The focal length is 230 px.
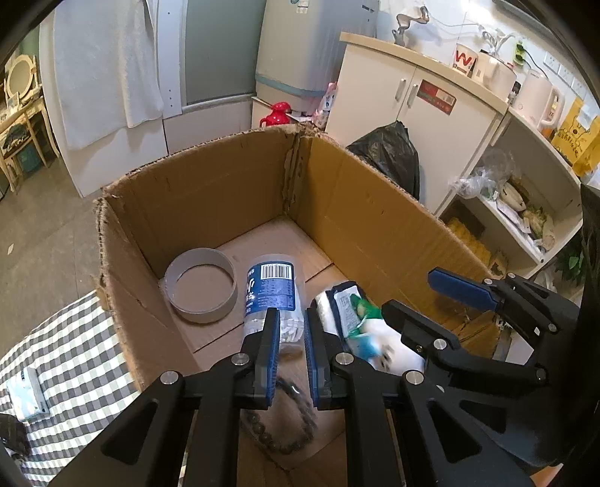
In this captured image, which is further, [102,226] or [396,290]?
[396,290]

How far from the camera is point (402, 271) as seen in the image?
217 mm

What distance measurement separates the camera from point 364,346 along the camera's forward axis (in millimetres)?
173

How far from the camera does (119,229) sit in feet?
0.490

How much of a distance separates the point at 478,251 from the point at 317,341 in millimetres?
1130

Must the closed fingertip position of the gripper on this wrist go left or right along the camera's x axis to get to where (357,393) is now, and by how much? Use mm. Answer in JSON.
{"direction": "right", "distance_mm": 20}

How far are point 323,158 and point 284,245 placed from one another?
0.408ft

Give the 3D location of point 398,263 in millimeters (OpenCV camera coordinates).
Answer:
(109, 7, 217)

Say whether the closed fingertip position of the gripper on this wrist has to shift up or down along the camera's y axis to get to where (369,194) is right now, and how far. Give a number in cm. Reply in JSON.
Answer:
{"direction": "up", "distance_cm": 9.5}

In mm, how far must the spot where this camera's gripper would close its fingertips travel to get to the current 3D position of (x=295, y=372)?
118

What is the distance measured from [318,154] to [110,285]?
22.4 cm

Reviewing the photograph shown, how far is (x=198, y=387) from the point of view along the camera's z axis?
0.065 meters

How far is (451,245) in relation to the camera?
0.161 metres

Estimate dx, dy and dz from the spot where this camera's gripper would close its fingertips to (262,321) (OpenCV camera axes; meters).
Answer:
(-0.024, 0.020, 0.062)

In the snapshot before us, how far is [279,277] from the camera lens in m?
0.209

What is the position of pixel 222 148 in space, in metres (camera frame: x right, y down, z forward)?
(-0.062, -0.099, 0.187)

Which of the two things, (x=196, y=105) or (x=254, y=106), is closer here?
(x=196, y=105)

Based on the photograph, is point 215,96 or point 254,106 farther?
point 254,106

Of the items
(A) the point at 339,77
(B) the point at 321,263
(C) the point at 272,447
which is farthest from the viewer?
(A) the point at 339,77

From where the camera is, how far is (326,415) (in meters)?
0.190

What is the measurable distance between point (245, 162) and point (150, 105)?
1116mm

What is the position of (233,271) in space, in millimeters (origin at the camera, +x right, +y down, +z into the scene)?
(-63, 15, 245)

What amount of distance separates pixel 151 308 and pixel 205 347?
0.083 m

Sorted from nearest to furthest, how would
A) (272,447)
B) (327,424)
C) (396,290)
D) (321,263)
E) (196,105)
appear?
(272,447) < (327,424) < (396,290) < (321,263) < (196,105)

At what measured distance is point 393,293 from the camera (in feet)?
0.782

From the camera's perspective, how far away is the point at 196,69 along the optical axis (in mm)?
868

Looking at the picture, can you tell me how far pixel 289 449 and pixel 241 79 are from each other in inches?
62.04
